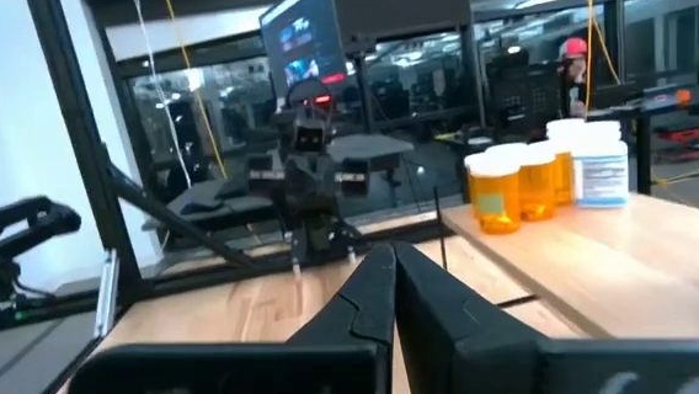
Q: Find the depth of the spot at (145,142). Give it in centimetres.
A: Estimated at 355.4cm.
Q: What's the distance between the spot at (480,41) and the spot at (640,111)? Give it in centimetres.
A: 161.5cm or so.
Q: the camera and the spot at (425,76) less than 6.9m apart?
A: Yes
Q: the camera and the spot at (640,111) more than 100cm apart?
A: Yes
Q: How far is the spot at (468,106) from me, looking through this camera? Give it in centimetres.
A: Roughly 364.9cm from the viewpoint.
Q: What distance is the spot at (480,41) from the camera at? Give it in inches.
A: Roughly 142.2in from the viewpoint.
